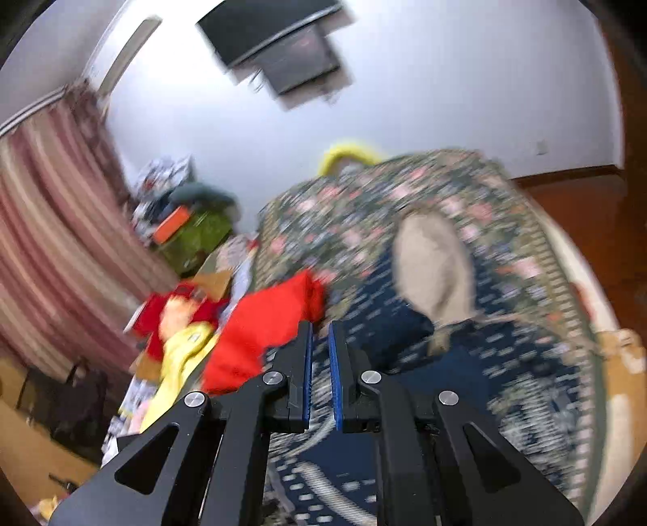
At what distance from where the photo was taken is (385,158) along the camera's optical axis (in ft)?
4.229

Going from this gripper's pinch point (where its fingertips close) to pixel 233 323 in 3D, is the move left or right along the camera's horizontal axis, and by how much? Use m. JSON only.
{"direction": "left", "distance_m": 0.176}

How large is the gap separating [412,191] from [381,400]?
1.966 ft

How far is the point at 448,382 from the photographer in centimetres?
24.2

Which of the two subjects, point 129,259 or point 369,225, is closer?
point 369,225

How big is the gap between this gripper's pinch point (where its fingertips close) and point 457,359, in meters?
0.223

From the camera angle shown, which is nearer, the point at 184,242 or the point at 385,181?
the point at 385,181

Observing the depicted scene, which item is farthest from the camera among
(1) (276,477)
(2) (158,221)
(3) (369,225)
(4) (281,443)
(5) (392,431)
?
(2) (158,221)

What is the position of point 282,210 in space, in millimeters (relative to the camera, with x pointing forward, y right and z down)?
(708, -95, -167)

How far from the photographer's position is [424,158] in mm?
633

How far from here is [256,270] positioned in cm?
66.3

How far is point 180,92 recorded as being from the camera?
1.173m

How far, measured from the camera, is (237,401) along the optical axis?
0.067m

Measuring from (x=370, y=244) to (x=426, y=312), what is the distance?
0.278m

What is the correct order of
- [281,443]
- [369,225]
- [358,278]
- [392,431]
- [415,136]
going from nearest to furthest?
[392,431], [281,443], [358,278], [369,225], [415,136]

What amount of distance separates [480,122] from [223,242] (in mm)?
1864

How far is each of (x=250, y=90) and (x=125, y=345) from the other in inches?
70.69

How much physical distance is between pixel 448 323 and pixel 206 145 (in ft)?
5.688

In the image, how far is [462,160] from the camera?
59.1 centimetres

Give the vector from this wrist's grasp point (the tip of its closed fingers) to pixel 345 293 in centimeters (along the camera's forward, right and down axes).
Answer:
(33.3, 5.6, 1.1)

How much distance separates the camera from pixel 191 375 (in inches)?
17.80

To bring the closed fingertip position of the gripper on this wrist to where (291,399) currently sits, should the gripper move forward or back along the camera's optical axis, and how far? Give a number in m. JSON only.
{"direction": "back", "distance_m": 0.057}

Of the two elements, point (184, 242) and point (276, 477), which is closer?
point (276, 477)

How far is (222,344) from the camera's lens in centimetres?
45.0

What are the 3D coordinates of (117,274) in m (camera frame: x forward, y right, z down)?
(1.349, -1.395, 0.042)

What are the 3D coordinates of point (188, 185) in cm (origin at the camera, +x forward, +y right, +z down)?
(145.1, -84.6, -55.2)

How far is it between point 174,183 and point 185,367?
1.447m
